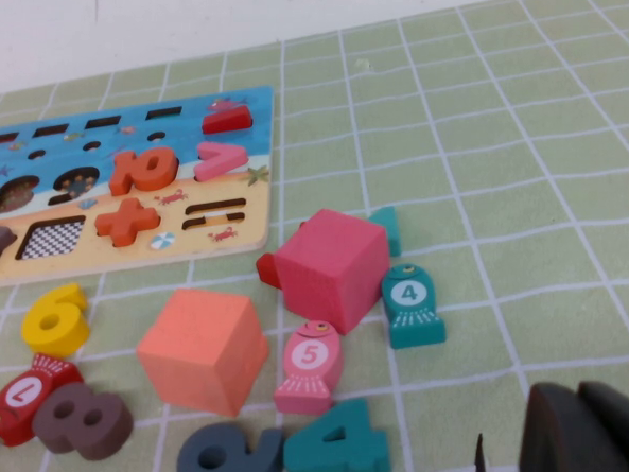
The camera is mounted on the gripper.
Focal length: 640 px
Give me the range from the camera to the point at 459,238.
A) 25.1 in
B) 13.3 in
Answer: B
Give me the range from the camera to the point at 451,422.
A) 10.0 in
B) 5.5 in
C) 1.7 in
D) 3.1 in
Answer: A
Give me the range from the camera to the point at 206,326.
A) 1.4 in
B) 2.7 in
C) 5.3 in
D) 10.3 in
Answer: D
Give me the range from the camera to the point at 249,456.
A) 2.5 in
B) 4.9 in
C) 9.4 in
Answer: C
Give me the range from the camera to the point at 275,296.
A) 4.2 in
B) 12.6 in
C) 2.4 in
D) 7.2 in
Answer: B
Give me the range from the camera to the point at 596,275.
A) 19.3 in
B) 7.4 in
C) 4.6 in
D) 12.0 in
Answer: D
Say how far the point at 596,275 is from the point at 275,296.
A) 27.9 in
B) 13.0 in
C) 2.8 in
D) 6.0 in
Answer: D
